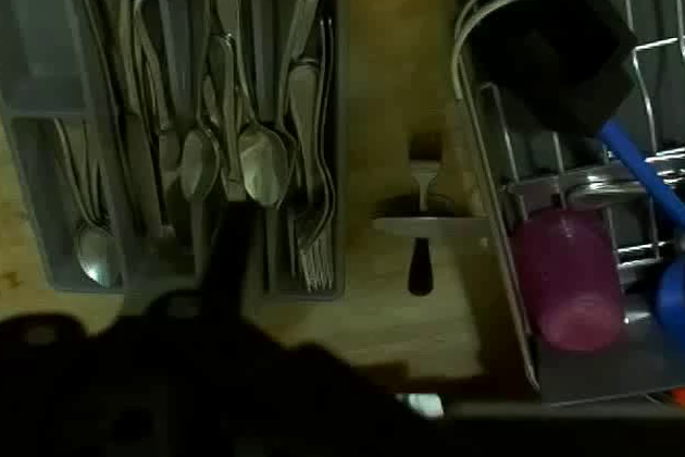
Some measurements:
Trimming the picture from its right side, which would disappear sooner: the purple cup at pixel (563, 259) or the thin handle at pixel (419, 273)?
the purple cup

Compared with panning right, does panning the camera left carry less or more chance of the purple cup blocking the middle of the view?
less

